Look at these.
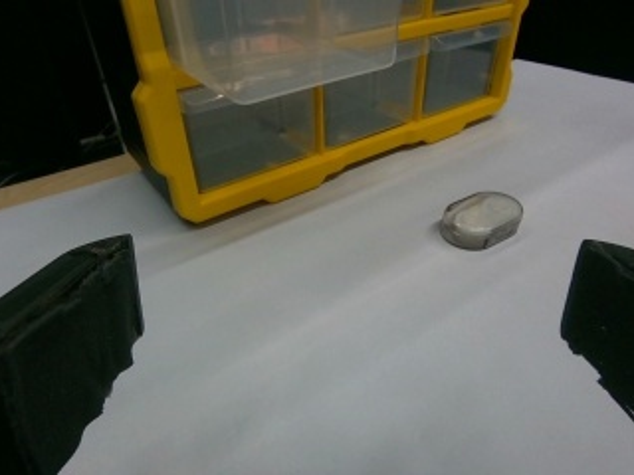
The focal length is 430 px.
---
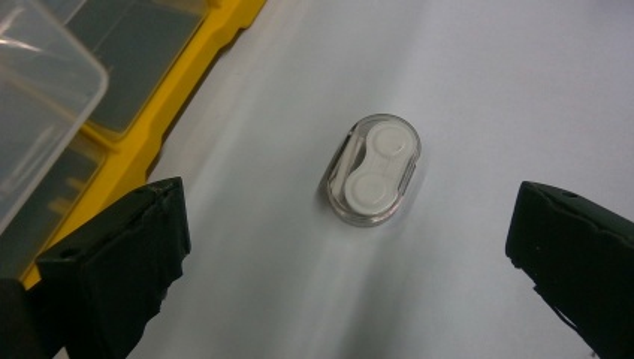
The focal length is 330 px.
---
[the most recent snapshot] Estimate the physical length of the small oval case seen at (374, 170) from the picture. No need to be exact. approximately 6 cm
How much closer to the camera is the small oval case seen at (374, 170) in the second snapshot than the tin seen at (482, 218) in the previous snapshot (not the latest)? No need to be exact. 14 cm
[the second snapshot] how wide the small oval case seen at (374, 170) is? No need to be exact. approximately 4 cm
